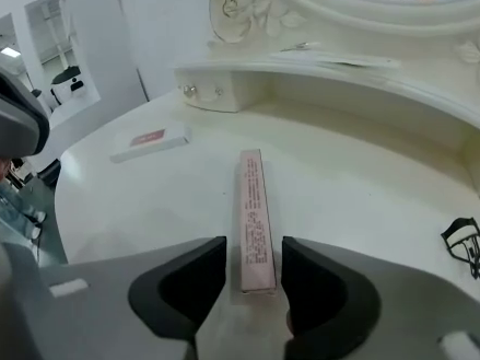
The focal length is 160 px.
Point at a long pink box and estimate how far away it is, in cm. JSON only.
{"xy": [254, 210], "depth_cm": 12.2}
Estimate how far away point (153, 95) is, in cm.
79.9
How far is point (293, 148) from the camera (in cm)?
19.9
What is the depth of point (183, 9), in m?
0.36
